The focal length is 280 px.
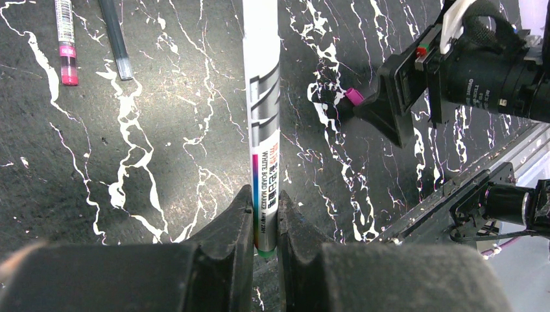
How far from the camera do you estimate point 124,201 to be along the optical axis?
0.23m

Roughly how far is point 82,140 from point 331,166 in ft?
0.80

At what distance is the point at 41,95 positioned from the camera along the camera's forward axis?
0.648ft

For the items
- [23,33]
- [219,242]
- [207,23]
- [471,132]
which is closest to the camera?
[219,242]

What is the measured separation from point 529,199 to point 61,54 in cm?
61.1

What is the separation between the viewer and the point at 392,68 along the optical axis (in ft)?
0.71

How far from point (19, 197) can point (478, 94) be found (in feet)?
1.16

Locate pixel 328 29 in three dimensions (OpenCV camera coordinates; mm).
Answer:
(67, -146, 317)

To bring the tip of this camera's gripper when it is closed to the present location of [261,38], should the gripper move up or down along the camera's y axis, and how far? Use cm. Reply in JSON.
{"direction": "up", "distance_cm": 4.8}

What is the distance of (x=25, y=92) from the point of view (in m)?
0.19

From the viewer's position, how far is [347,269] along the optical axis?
3.2 cm

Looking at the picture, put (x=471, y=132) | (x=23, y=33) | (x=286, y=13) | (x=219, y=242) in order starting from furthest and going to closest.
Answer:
(x=471, y=132) → (x=286, y=13) → (x=23, y=33) → (x=219, y=242)

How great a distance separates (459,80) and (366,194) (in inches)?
6.80

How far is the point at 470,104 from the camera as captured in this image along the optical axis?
9.27 inches

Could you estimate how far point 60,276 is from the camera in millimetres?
31

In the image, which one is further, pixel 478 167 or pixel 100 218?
pixel 478 167

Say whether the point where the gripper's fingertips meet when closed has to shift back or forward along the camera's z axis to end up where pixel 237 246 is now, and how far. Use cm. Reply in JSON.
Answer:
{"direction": "back", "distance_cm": 7.5}

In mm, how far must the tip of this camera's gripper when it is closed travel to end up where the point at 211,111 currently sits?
133

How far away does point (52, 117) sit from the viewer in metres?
0.20

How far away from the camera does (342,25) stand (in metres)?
0.33

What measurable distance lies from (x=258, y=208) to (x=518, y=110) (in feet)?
0.74

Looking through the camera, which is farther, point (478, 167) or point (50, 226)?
point (478, 167)

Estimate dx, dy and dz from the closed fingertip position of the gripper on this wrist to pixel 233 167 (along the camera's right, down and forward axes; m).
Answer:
(-0.032, -0.009, 0.120)

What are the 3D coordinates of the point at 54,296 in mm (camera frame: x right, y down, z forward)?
(-23, 15, 30)

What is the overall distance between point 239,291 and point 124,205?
0.19 m

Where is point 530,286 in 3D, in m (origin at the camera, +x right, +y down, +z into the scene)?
(0.567, 0.277, 0.604)

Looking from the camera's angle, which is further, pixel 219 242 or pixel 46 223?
pixel 46 223
